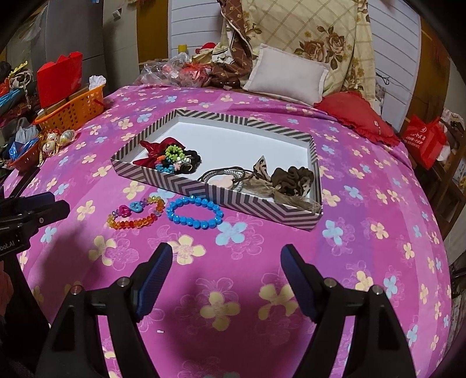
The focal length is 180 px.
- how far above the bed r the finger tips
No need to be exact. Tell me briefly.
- The tool tip's height over the bed is 64 mm.
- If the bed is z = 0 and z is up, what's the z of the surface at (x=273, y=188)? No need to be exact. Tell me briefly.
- Relative to the bed, the height of the surface at (x=273, y=188) is 21 mm.
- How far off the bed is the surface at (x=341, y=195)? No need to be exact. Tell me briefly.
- Measured up from the bed, the surface at (x=341, y=195) is at 0 mm.
